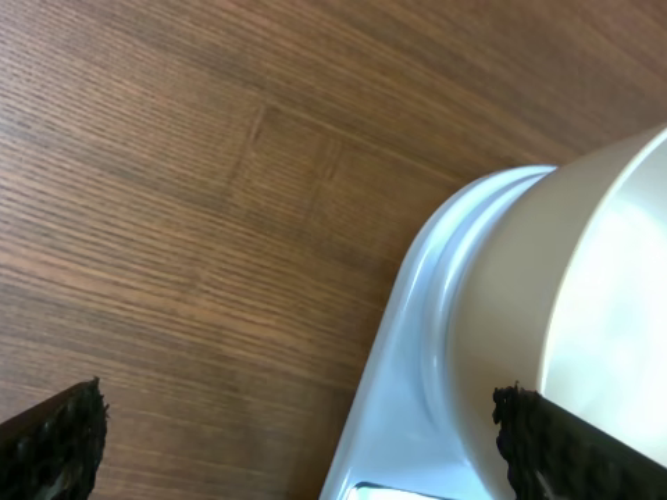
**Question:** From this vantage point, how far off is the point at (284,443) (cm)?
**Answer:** 19.5 centimetres

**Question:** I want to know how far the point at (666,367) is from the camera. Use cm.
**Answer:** 21.1 centimetres

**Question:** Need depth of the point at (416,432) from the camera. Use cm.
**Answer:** 19.0 centimetres

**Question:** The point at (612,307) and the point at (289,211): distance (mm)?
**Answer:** 150 millimetres

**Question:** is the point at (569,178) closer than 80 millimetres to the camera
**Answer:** Nope

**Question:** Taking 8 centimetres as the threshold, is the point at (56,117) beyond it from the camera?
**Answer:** Yep

